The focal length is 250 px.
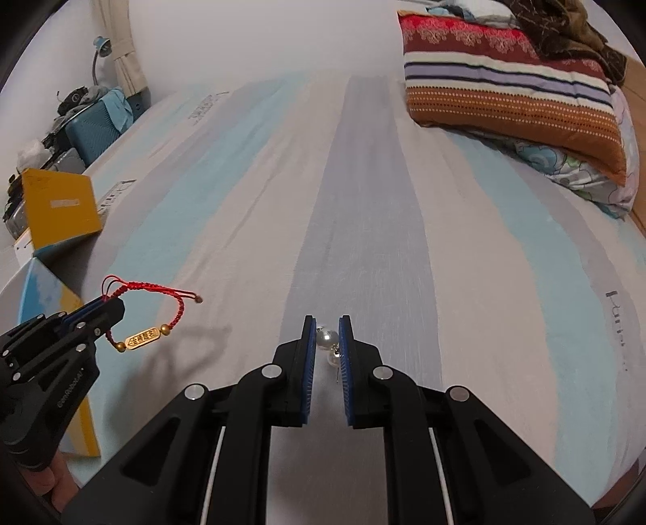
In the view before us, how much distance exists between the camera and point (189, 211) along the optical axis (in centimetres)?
34.5

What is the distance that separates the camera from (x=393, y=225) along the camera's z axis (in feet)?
1.010

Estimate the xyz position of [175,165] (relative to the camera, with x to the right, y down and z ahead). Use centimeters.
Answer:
(-36.2, -22.9, 46.8)

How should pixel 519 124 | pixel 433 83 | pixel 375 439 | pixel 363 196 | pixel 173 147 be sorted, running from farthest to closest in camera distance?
pixel 173 147 → pixel 433 83 → pixel 519 124 → pixel 363 196 → pixel 375 439

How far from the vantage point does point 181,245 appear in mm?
293

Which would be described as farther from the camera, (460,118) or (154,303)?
(460,118)

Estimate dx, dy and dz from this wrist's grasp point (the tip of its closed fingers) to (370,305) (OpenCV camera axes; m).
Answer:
(0.038, 0.004, 0.105)

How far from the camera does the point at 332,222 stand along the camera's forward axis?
0.311m

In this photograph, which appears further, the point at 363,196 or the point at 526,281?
the point at 363,196

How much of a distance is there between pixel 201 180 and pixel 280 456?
447mm

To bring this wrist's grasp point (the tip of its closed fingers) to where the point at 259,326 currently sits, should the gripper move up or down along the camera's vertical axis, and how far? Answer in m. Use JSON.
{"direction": "down", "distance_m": 0.023}

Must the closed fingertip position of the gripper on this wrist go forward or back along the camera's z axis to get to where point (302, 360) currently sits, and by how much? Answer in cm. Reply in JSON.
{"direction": "back", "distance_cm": 4.5}

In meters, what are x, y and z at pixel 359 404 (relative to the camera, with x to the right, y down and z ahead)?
(0.009, 0.042, 0.065)

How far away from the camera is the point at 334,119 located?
21.94 inches

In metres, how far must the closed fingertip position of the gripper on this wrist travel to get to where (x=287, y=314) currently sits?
0.109

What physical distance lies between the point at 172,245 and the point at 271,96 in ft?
2.255

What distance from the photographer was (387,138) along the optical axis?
19.43 inches

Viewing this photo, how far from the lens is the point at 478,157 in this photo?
0.454 m

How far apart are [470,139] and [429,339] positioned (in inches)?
22.57

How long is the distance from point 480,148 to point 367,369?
0.634m

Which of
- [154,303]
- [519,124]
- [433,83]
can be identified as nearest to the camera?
[154,303]

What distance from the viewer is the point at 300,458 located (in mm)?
151

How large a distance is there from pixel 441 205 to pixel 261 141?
0.402 metres

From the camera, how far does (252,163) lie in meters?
0.431

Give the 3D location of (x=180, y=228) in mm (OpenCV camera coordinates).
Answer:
(-220, -51, 317)

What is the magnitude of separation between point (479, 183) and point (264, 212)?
14.86 inches

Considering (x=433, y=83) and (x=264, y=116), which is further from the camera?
(x=264, y=116)
